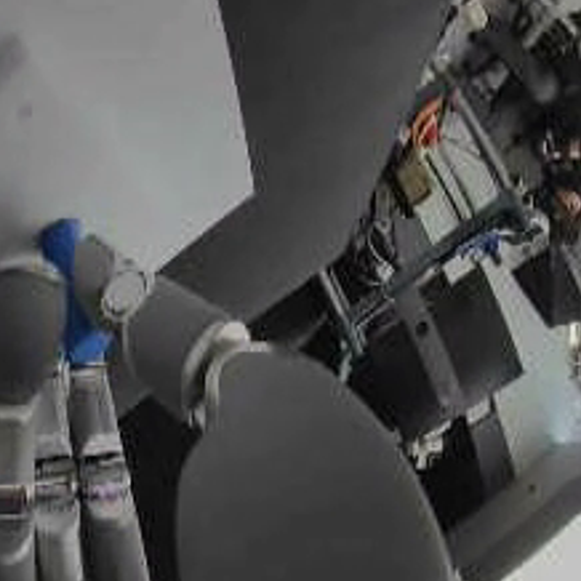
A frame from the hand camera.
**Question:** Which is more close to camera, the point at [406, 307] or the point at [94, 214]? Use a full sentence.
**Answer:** Looking at the point at [406, 307] and the point at [94, 214], the camera sits closer to the point at [94, 214].

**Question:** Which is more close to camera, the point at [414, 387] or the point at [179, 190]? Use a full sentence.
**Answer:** Looking at the point at [414, 387] and the point at [179, 190], the camera sits closer to the point at [179, 190].

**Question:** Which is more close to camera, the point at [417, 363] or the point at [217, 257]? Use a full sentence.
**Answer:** Looking at the point at [417, 363] and the point at [217, 257], the camera sits closer to the point at [217, 257].

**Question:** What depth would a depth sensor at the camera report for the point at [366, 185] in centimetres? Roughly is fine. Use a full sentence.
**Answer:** From the lens, the point at [366, 185] is about 38 centimeters away.

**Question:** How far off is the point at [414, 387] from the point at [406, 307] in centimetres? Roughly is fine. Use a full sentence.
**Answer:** The distance of the point at [406, 307] from the point at [414, 387] is about 21 centimeters.

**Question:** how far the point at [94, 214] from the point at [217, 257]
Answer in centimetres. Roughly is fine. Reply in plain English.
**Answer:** Straight-line distance, the point at [94, 214] to the point at [217, 257]: 15 centimeters.

